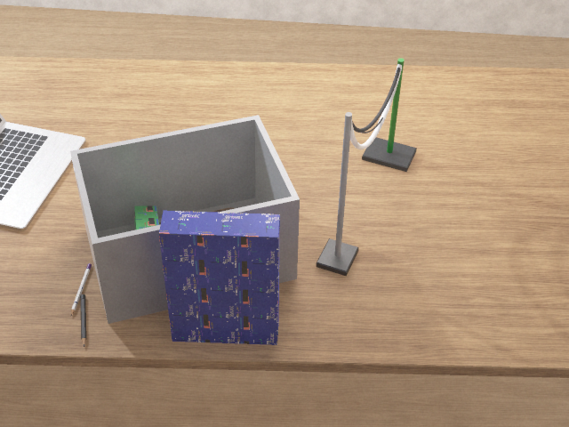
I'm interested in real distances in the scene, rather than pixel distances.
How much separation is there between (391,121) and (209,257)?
0.662 meters

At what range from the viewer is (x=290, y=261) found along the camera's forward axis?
1.753 meters

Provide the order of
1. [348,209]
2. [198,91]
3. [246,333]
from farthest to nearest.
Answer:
[198,91] → [348,209] → [246,333]

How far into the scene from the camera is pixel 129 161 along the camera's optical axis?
5.840 feet

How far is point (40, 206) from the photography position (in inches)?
75.86

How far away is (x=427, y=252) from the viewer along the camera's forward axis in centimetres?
185.4

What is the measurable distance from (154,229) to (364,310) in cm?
44.5

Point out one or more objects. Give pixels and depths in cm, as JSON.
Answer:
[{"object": "pencil", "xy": [81, 288], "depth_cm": 176.2}]

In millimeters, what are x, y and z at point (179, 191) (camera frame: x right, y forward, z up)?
(-220, 1877, 46)

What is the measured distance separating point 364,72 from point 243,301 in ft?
3.030

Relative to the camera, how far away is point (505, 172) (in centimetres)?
203.5

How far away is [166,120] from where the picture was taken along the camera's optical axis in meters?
2.154

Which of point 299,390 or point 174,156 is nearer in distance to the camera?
point 174,156

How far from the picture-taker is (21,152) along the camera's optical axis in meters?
2.043

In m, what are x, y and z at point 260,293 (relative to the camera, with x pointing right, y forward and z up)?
(-0.041, 1.575, -0.140)

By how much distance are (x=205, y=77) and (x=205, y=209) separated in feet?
1.587

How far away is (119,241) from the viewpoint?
157.2 cm

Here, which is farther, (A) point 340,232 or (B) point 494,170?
(B) point 494,170
